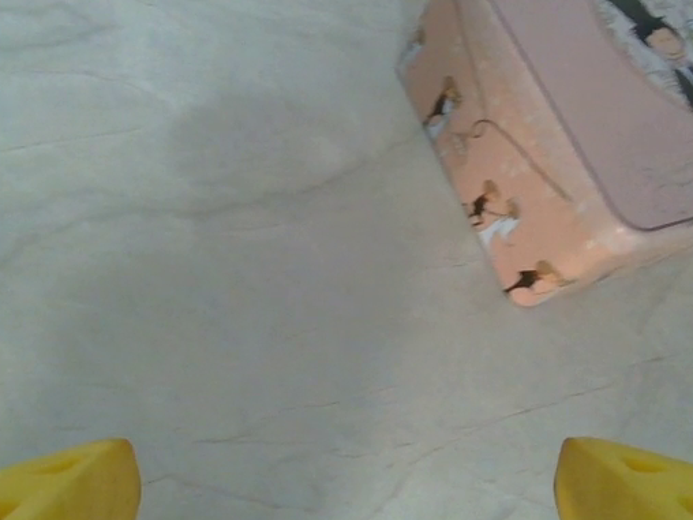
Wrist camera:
(1) Relative distance to fingertips: is the lid at [652, 40] or the pink tin at [594, 81] closer?
Solution: The pink tin.
